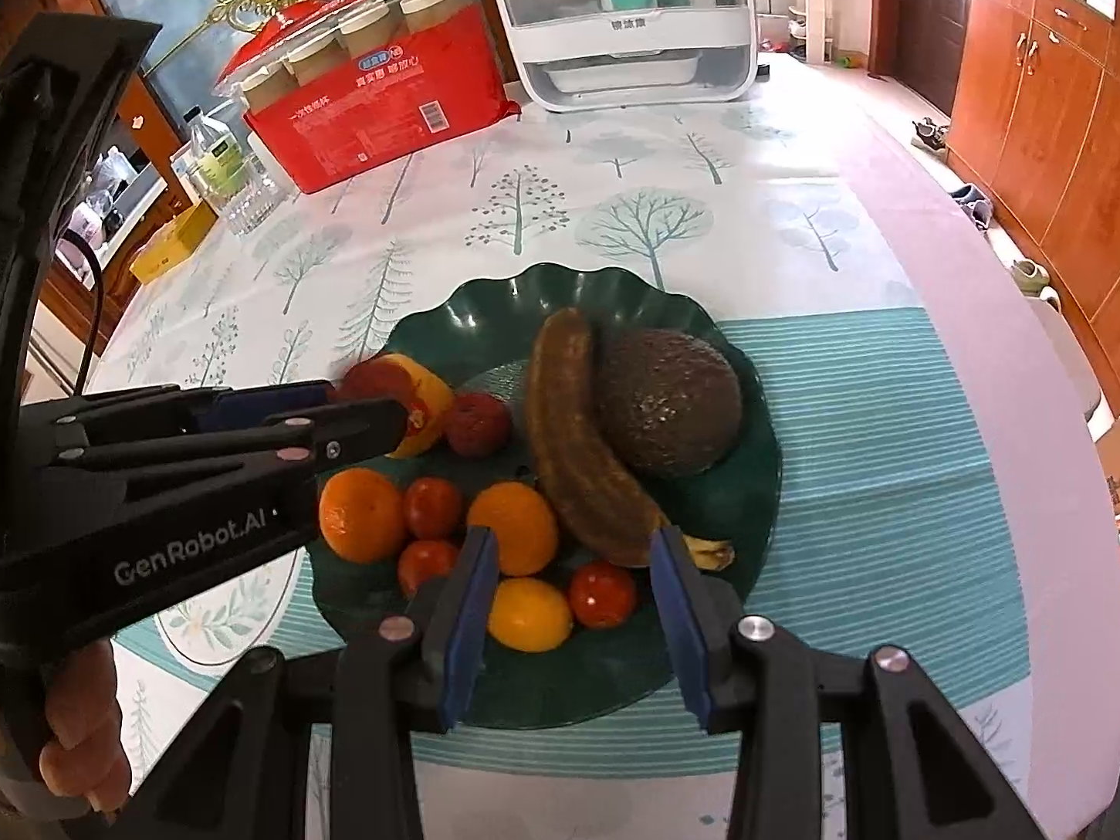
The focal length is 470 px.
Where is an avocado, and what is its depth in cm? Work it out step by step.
Pixel: (668, 401)
Opposite edges: (668, 330), (668, 477)
Apparent size = 477 - 330 = 147 px
True size ≈ 6.1 cm
Distance = focal length * true size / apparent size = 470 * 6.1 / 147 = 19.5 cm
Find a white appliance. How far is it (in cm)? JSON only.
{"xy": [587, 22], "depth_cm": 33.0}
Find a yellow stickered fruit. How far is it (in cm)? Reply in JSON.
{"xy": [531, 614], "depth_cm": 17.2}
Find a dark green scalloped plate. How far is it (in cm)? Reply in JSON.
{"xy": [475, 342], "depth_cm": 27.5}
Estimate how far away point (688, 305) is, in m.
0.237
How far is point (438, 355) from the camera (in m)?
0.273
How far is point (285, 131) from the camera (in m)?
0.394
